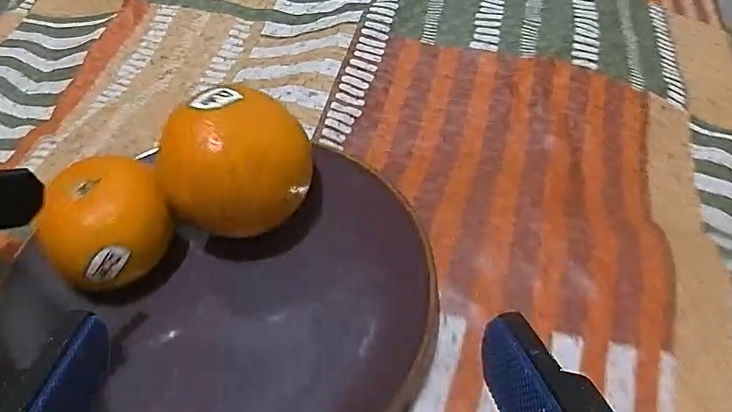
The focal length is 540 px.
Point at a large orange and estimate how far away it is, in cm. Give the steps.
Position in the image: (232, 152)
Edge pixels: (166, 196), (302, 128)
Span in the image = sqrt((302 - 166)^2 + (196 - 128)^2) = 152 px
Actual span: about 6.4 cm
Distance = focal length * actual span / span in the image = 540 * 6.4 / 152 = 22.7 cm
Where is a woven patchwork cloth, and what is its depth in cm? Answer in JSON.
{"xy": [510, 37], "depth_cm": 30.9}
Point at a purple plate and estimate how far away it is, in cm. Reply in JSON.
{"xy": [271, 358], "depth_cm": 20.1}
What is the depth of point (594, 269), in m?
0.197
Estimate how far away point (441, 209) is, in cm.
23.8
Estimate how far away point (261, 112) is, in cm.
22.4
